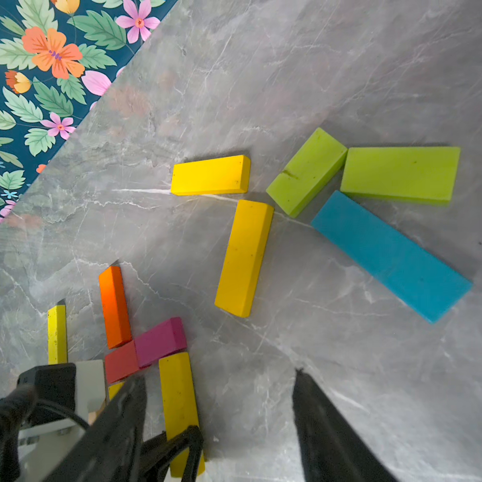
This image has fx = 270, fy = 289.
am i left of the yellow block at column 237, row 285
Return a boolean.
True

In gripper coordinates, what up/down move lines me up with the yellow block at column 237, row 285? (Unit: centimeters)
Move the gripper 4.7 centimeters down.

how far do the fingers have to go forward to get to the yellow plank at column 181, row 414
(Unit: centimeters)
8.6 centimeters ahead.

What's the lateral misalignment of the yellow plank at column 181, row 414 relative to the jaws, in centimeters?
Maybe 2.5 centimeters to the left.

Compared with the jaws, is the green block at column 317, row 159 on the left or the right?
Looks like right.

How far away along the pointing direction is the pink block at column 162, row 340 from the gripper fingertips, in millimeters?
Close to 135 millimeters.

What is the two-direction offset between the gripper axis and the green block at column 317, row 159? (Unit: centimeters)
You'd move 8.0 centimeters to the right and 4.5 centimeters up.

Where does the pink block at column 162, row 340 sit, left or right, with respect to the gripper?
Left, as far as I can tell.

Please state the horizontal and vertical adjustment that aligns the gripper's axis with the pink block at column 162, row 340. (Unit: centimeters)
The sideways and vertical offset from the gripper's axis to the pink block at column 162, row 340 is 4.6 centimeters to the left and 11.9 centimeters down.

